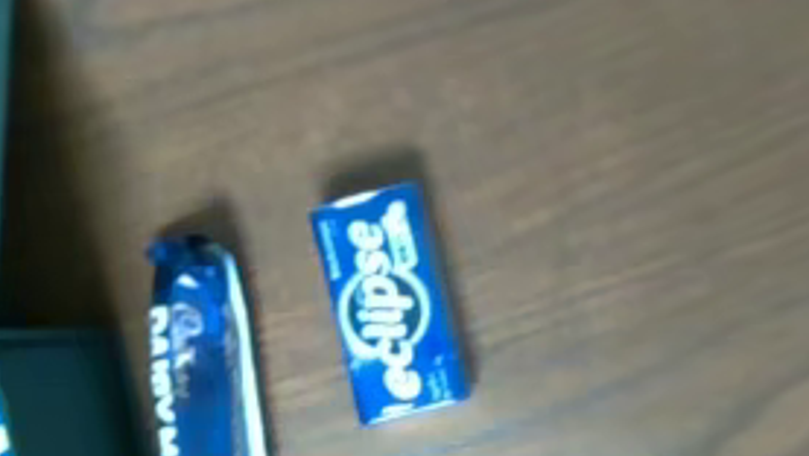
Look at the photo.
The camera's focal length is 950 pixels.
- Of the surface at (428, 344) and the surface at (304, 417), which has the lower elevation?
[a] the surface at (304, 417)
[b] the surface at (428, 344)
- [a] the surface at (304, 417)
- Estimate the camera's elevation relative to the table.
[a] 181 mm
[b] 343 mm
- [b] 343 mm
